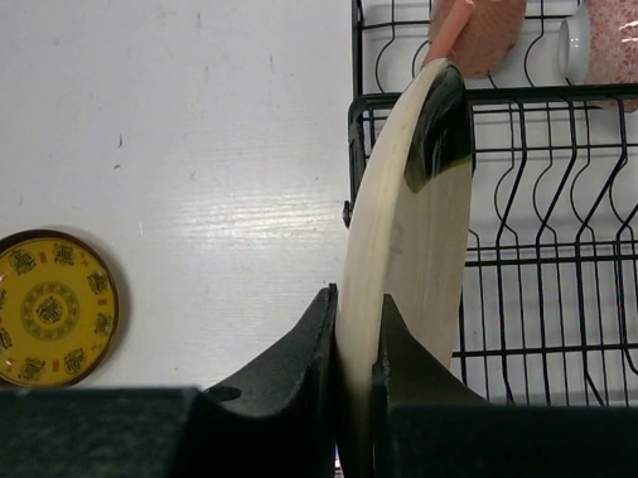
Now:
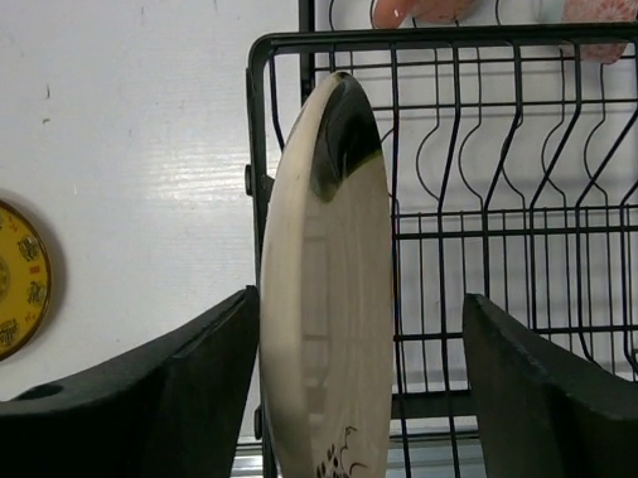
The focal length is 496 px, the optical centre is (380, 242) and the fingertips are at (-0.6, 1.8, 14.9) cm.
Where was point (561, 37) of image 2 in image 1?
[605, 94]
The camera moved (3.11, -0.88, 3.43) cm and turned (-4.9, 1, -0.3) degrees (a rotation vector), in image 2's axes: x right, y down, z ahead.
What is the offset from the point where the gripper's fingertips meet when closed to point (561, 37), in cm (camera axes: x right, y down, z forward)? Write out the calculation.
Match in image 1: (605, 94)
Lens distortion: small
Without the rotation = (605, 94) rotated by (4.9, -1, 0.3) degrees = (602, 49)
Disparity in x = 602 - 561 = 41 px
Pixels from centre = 602 - 380 = 222 px
Depth = (focal length · move right - pixels from centre · move ahead) / disparity = (496 · 3.11 - 222 · 3.43) / 41 = (1542.56 - 761.46) / 41 = 781.1 / 41 = 19.1 cm
Right of the camera ≈ 7.0 cm
Down from the camera ≈ -8.0 cm
Offset = (right, down, depth) - fingertips = (7.0, -8.0, 19.1) - (-0.6, 1.8, 14.9) = (7.6, -9.8, 4.2) cm
Between the fingers? no
